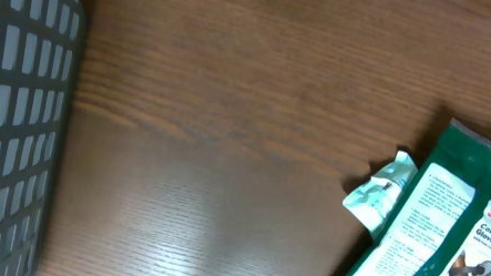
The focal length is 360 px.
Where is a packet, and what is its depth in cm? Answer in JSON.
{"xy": [370, 202], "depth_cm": 36.0}
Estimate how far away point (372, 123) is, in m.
0.371
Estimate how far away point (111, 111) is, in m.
0.365
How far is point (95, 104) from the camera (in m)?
0.364
